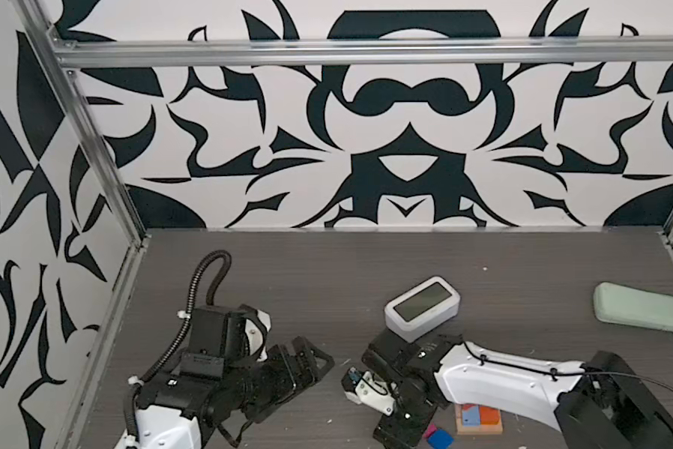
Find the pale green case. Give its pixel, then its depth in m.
(614, 303), 1.083 m
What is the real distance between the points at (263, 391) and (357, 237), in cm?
60.0
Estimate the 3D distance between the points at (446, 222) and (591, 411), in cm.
79.8
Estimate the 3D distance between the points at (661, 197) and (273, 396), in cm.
94.0
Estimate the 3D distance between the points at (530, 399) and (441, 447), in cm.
37.7
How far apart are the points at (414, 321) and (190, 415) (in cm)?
53.4
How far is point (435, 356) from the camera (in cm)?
70.0
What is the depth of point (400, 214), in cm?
125.8
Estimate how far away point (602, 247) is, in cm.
125.3
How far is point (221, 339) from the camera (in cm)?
64.4
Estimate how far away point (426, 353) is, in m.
0.716
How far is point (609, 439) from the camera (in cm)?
52.6
